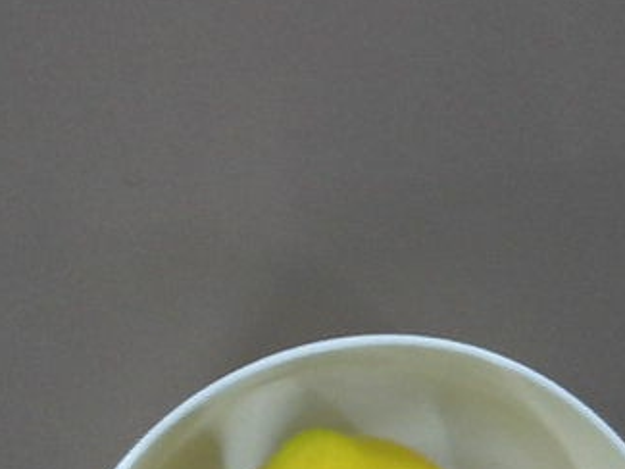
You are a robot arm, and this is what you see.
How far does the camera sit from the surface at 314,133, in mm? 218 mm
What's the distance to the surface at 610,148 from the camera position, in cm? 22.3 cm
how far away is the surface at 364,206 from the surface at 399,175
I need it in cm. 1.2 cm
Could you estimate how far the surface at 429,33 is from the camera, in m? 0.221 m
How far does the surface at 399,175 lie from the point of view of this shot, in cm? 22.0 cm
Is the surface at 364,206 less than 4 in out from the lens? nope
